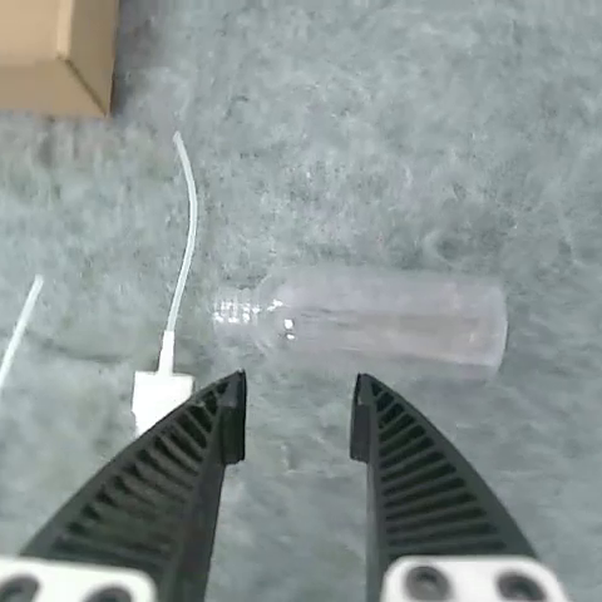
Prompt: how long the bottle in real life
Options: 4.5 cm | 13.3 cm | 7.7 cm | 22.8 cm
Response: 13.3 cm

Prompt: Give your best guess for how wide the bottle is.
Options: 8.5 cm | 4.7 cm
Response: 4.7 cm

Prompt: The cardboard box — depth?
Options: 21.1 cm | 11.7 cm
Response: 21.1 cm

